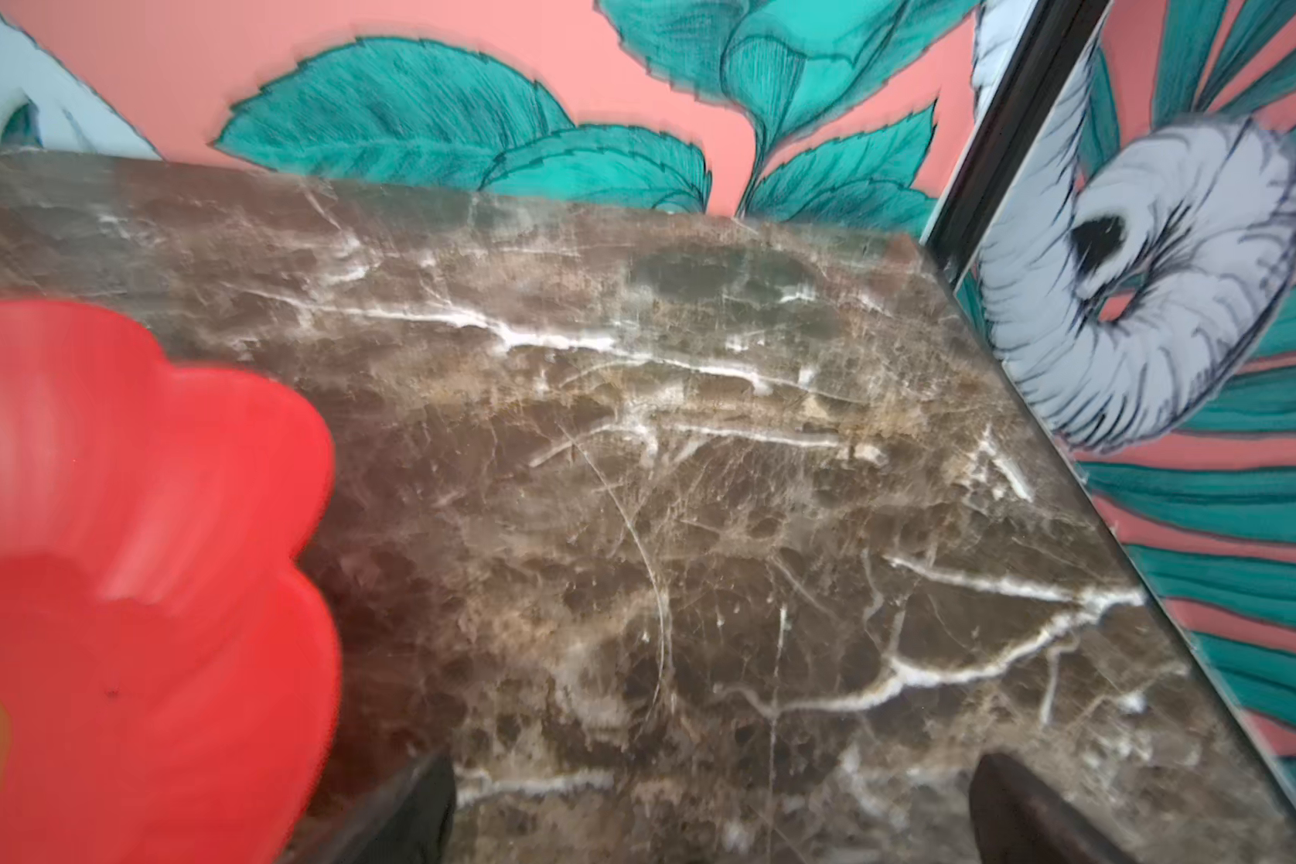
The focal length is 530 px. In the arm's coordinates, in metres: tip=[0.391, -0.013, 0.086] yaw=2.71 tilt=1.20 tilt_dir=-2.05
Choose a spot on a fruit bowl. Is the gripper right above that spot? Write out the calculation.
Fruit bowl: pixel (155, 640)
Spot straight below the gripper: (668, 845)
Offset right in the picture ≈ -0.157 m
Offset up in the picture ≈ 0.045 m
Picture right, in the arm's axes = (cos(yaw), sin(yaw)) = (cos(2.71), sin(2.71)) = (-0.908, 0.418)
Picture up, in the arm's axes = (-sin(yaw), cos(yaw)) = (-0.418, -0.908)
Move = offset right * picture right + offset up * picture up = -0.157 * (-0.908, 0.418) + 0.045 * (-0.418, -0.908) = (0.124, -0.106) m
Target = tip + move = (0.391, -0.013) + (0.124, -0.106) = (0.515, -0.119) m
Length of the move = sqrt(0.124^2 + (-0.106)^2) = 0.163 m
Lined up (within 0.02 m)? 0.163 >= 0.02, so no
